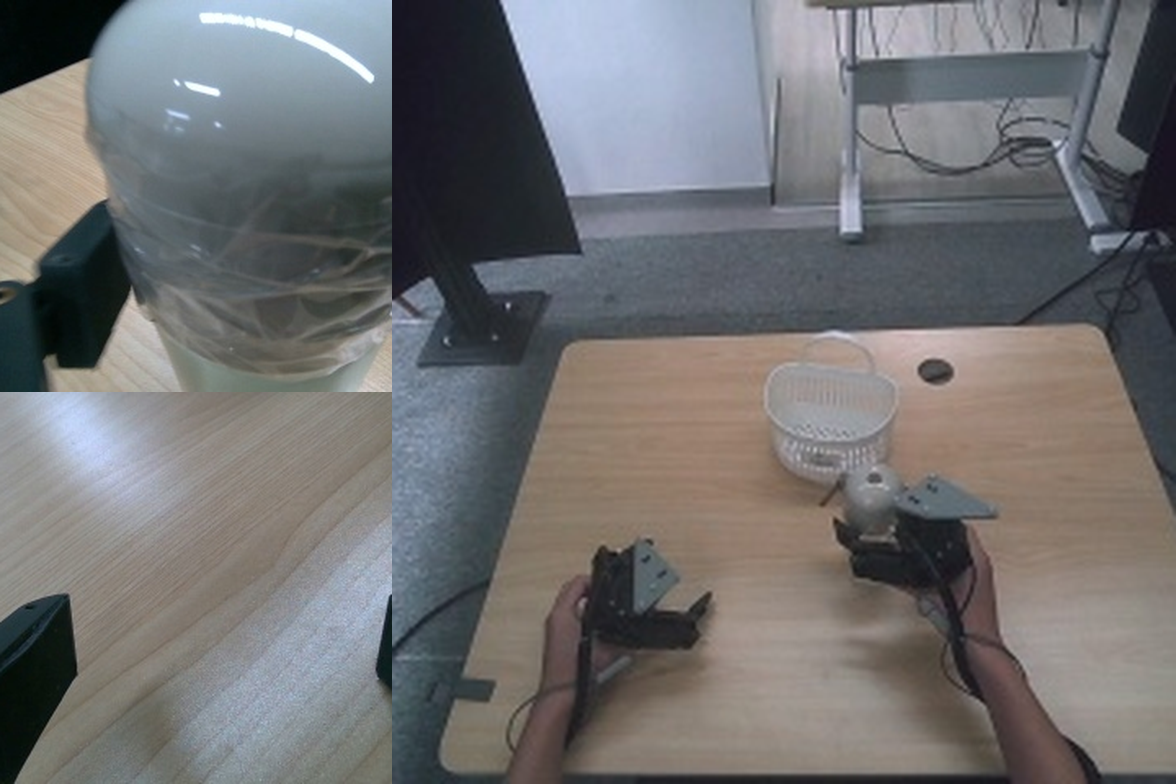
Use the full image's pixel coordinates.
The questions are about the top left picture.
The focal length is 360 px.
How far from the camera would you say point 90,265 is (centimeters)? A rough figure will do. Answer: 7 centimeters.
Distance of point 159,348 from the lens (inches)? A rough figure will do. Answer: 7 inches.
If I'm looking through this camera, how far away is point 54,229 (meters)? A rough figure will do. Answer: 0.26 meters.
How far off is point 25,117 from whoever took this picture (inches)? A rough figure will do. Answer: 16 inches.
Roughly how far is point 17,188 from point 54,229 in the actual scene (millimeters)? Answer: 68 millimeters.
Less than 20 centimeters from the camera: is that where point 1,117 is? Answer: No.
